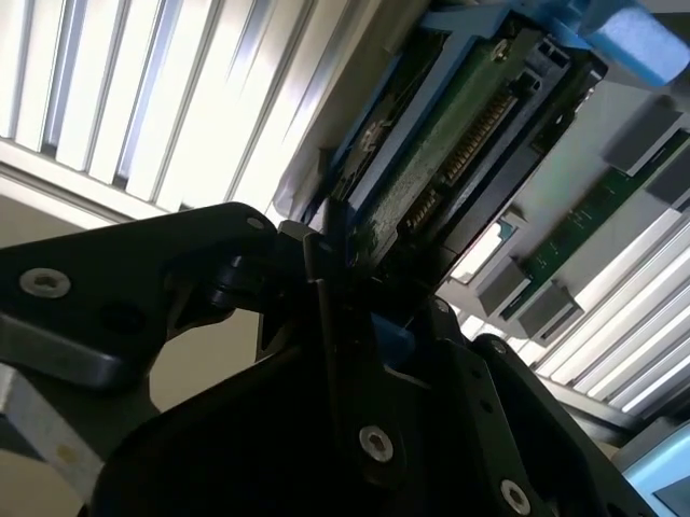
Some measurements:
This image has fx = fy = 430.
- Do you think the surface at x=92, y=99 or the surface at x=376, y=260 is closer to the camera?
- the surface at x=376, y=260
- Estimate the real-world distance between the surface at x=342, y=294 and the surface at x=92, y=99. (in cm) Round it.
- about 21 cm
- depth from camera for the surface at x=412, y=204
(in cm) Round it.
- about 11 cm
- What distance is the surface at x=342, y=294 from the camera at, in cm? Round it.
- about 11 cm
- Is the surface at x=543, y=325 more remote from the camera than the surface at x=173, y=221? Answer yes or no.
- yes
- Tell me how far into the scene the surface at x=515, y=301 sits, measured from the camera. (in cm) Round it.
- about 26 cm
